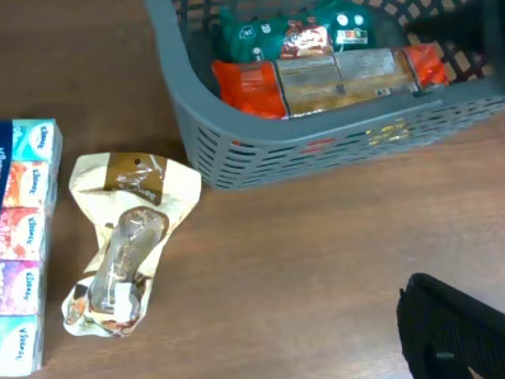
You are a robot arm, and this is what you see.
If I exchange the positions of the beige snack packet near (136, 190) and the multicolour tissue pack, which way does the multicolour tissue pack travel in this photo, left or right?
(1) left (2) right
(2)
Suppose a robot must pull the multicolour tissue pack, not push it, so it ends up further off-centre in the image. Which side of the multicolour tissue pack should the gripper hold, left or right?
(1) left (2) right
(1)
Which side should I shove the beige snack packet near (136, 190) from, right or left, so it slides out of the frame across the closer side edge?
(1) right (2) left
(1)
